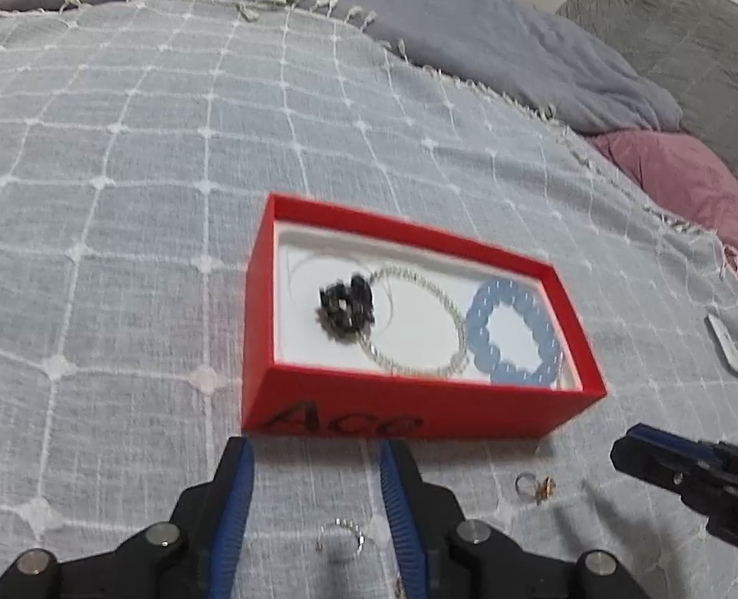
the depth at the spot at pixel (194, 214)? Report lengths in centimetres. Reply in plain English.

The camera sees the spot at pixel (194, 214) at a depth of 24.5 cm.

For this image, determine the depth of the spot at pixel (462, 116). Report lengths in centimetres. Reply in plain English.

Along the camera's viewing axis, the spot at pixel (462, 116) is 52.3 cm out.

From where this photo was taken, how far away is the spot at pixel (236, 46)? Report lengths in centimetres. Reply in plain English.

In camera coordinates, the spot at pixel (236, 46) has a depth of 45.1 cm.

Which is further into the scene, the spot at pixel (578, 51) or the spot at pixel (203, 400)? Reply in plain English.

Measured from the camera, the farther of the spot at pixel (578, 51) and the spot at pixel (203, 400) is the spot at pixel (578, 51).

